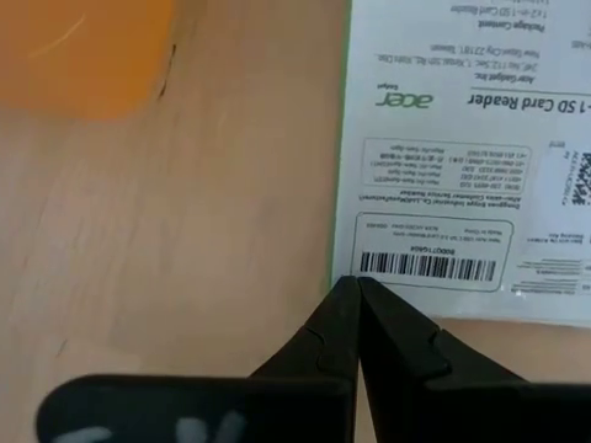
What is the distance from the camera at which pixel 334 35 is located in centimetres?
13.7

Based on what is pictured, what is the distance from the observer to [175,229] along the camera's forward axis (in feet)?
0.42

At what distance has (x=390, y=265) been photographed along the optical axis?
0.11m

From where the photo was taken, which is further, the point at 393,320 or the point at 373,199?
the point at 373,199

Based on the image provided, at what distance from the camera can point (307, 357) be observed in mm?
62

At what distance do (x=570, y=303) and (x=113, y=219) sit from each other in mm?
138

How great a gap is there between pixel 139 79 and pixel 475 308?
0.13 meters

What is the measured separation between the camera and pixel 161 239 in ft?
0.42

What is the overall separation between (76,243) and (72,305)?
0.065 feet

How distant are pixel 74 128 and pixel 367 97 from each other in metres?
0.10

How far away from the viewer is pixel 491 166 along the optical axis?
105mm

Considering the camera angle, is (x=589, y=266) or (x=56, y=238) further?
(x=56, y=238)

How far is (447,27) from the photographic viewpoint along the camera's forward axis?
0.356 ft

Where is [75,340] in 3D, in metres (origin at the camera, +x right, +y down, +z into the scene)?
(-0.067, 0.036, 0.123)

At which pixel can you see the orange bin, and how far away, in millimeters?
(40, 49), 144 millimeters

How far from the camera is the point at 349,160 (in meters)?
0.11

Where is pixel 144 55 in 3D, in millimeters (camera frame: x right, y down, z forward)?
(-52, -58, 140)

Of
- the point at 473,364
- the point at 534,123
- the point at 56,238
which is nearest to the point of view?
the point at 473,364
